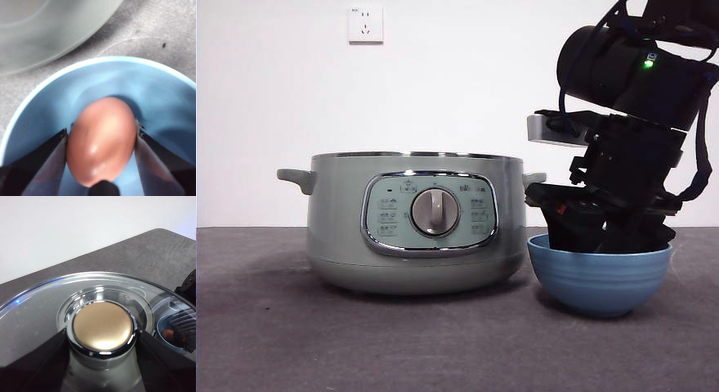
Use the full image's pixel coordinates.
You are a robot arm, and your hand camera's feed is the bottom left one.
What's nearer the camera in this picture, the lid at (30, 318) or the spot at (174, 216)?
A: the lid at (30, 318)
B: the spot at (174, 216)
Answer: A
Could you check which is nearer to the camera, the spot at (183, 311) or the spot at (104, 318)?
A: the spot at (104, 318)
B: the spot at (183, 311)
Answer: A
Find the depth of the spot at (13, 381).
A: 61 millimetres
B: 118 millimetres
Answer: A
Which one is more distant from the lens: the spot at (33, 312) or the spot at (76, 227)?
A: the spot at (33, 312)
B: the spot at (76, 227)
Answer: B
